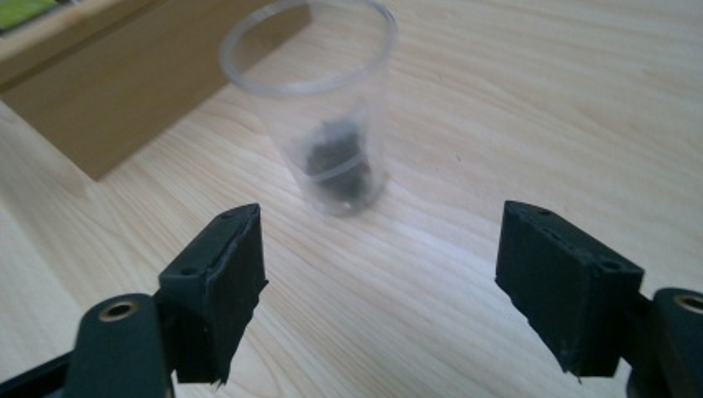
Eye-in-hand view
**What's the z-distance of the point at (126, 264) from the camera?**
approx. 20.5 centimeters

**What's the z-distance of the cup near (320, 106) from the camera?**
approx. 13.9 centimeters

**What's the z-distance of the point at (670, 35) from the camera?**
approx. 25.5 centimeters

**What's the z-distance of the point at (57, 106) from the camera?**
approx. 21.1 centimeters

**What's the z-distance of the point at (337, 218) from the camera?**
approx. 20.4 centimeters

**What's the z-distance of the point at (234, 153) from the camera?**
approx. 24.6 centimeters

